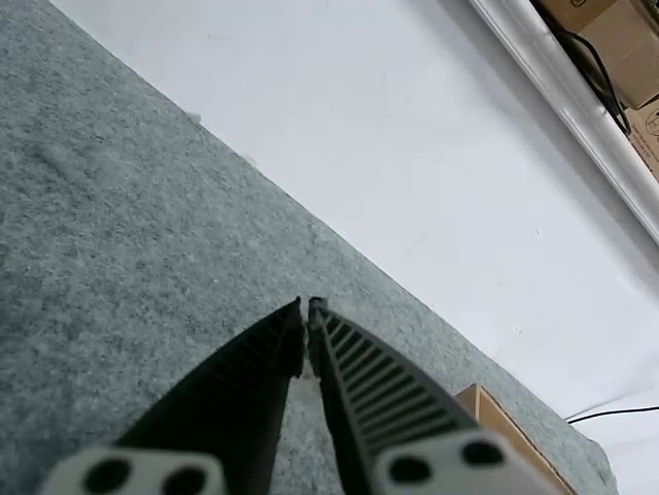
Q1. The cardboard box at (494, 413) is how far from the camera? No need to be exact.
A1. approx. 407 mm

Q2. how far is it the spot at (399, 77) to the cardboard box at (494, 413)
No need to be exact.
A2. approx. 302 mm

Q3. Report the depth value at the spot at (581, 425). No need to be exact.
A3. approx. 678 mm

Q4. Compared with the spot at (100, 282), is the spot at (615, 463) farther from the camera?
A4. yes

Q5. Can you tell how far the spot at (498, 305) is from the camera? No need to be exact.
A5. approx. 550 mm

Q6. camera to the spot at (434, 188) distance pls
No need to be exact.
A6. approx. 462 mm

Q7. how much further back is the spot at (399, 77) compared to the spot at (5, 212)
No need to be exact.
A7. approx. 181 mm

